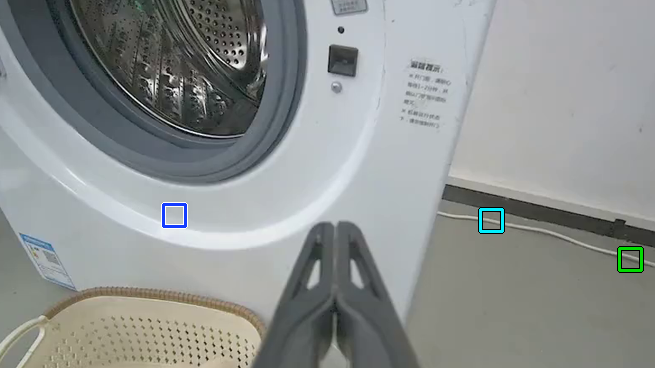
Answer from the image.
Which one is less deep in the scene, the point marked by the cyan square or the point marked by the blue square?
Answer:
point marked by the blue square
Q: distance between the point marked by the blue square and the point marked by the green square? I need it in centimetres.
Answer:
88.3
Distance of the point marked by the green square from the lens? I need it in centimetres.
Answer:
83.1
